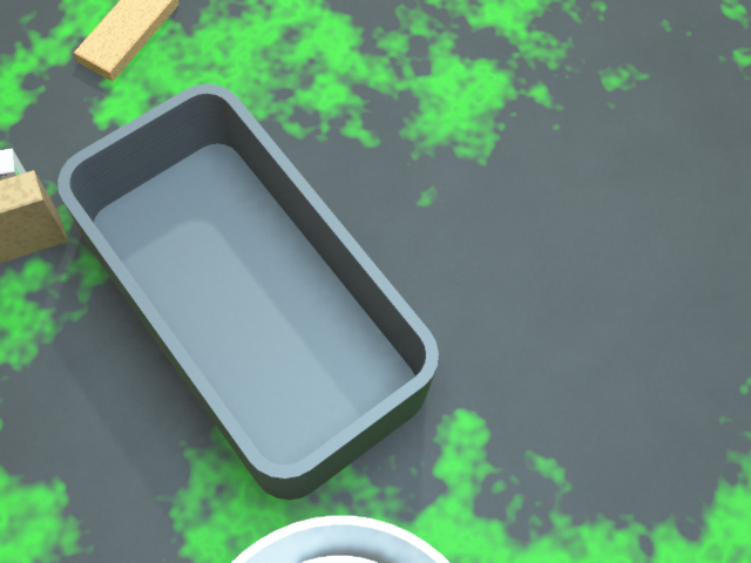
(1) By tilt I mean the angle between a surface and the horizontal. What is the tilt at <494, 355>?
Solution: 0 deg
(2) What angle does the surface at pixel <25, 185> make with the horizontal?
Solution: 0 deg
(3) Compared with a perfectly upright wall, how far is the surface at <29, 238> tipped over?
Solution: 0 deg
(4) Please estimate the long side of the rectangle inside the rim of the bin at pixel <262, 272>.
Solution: 17.2 centimeters
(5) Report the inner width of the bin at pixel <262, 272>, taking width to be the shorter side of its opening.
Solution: 8.4 centimeters
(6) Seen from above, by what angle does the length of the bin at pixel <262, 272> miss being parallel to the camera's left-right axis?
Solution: 53 deg
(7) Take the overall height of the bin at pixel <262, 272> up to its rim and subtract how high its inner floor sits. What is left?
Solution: 4.6 centimeters
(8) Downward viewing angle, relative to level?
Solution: 67 deg
